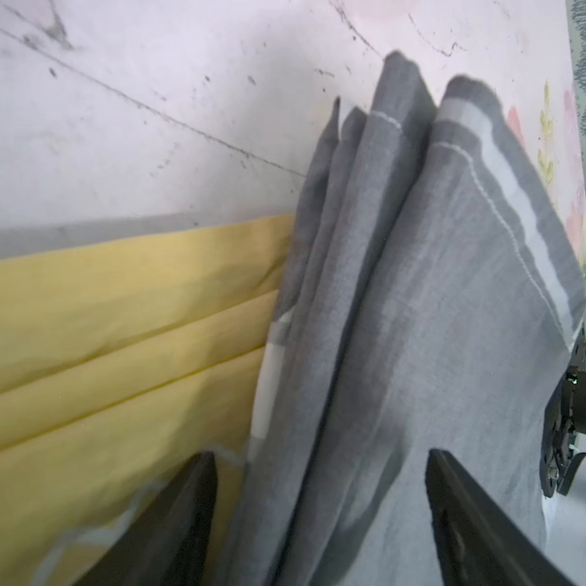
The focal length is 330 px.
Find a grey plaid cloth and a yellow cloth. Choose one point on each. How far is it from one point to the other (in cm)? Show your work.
Grey plaid cloth: pixel (426, 257), depth ≈ 8.6 cm
Yellow cloth: pixel (52, 373), depth ≈ 6.5 cm
Gap across the image ≈ 8.4 cm
Depth gap = 8.6 - 6.5 = 2.1 cm
Straight-line distance = √(gap across the image² + depth gap²) = √(8.4² + 2.1²) = 8.7 cm
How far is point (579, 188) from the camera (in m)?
0.420
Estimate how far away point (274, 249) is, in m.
0.103
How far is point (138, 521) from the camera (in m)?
0.070
